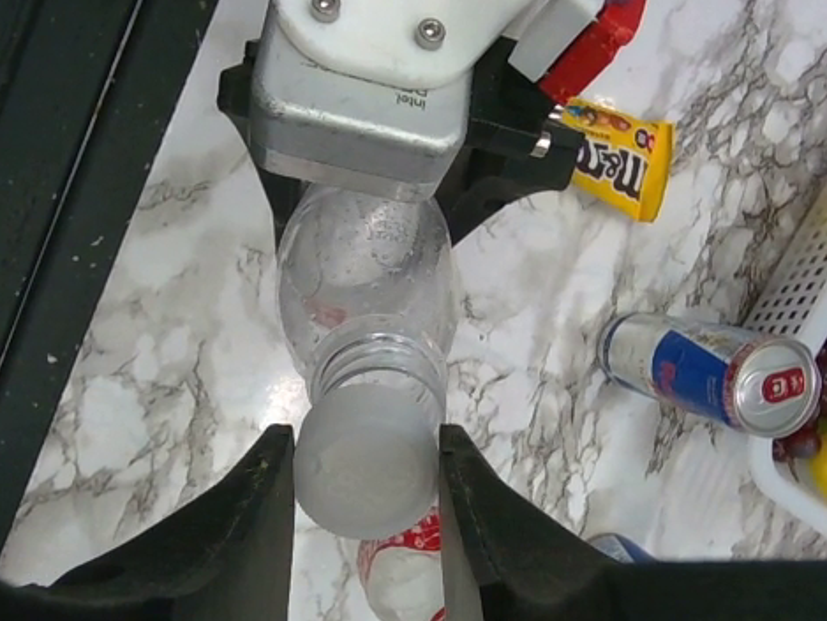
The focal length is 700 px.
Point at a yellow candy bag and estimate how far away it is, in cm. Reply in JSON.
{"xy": [626, 152], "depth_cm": 42.3}
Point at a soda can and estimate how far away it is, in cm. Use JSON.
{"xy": [743, 380], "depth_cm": 33.9}
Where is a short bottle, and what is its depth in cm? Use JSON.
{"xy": [371, 447], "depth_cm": 15.6}
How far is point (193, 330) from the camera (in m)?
0.400
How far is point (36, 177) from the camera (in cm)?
37.0
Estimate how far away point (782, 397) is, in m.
0.343
